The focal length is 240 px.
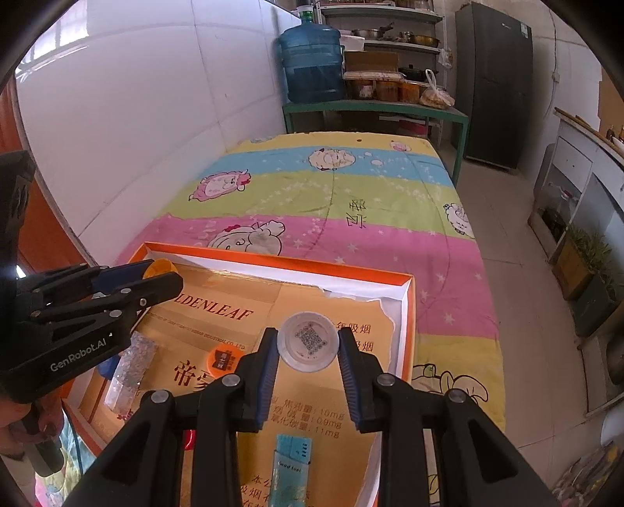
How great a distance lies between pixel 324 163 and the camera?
392 millimetres

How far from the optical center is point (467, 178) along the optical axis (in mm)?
1338

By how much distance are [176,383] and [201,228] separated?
0.213 meters

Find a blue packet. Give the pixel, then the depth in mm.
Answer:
(291, 466), 110 mm

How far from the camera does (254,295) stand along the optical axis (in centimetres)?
21.5

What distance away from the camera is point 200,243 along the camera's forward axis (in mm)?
281

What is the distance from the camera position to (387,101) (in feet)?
2.651

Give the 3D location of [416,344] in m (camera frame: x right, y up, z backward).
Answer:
(0.084, -0.056, -0.169)

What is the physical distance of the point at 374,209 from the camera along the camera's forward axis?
0.941 ft

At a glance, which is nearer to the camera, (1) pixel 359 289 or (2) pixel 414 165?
(1) pixel 359 289

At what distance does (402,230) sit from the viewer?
25.6 cm

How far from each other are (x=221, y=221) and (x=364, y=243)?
19.1 cm

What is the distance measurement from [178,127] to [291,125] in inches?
27.57

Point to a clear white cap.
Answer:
(308,341)

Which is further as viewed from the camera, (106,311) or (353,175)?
(353,175)

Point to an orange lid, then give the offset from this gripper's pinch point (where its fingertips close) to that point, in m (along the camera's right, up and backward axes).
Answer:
(222, 361), offset (-0.064, -0.028, -0.028)

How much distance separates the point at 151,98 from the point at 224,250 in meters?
0.381

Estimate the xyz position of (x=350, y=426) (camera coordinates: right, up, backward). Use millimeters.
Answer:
(27, -101, -133)

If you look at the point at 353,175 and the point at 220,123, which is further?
the point at 220,123

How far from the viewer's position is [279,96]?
818 millimetres
